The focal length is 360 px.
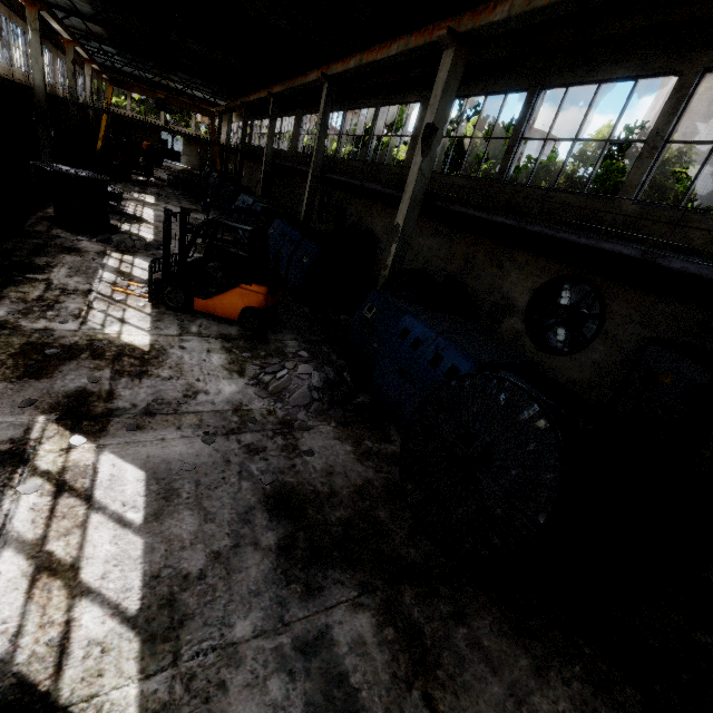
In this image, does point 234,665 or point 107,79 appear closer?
point 234,665

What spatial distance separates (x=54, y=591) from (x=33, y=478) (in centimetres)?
145

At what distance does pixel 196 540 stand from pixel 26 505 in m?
1.75

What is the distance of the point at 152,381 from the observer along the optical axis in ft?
19.6

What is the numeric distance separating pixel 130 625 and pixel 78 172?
1494 centimetres

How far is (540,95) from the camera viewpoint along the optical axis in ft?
34.7

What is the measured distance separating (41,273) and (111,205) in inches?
229

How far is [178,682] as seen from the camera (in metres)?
2.76

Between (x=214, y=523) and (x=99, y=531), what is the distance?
1082 millimetres

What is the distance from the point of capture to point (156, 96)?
117 ft

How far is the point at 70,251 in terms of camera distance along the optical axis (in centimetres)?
1037

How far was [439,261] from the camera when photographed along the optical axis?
13.9 m

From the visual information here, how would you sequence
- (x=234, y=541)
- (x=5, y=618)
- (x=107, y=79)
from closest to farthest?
(x=5, y=618) → (x=234, y=541) → (x=107, y=79)

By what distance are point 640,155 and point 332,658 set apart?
36.6 ft

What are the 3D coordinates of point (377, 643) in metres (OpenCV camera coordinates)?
(0.19, 2.69, 3.35)

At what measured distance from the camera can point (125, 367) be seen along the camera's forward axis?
613 centimetres

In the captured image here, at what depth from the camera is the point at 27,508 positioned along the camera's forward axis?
11.9ft

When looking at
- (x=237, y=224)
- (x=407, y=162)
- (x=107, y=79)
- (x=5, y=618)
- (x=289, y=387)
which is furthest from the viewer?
(x=107, y=79)

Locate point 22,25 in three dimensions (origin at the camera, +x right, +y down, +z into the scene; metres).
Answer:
(-23.62, -23.46, 25.23)

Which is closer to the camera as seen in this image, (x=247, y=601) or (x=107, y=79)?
(x=247, y=601)

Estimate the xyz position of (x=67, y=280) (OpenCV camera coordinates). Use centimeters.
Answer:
(-697, -184, 859)

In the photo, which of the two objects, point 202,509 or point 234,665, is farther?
point 202,509

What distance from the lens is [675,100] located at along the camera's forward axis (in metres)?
7.65
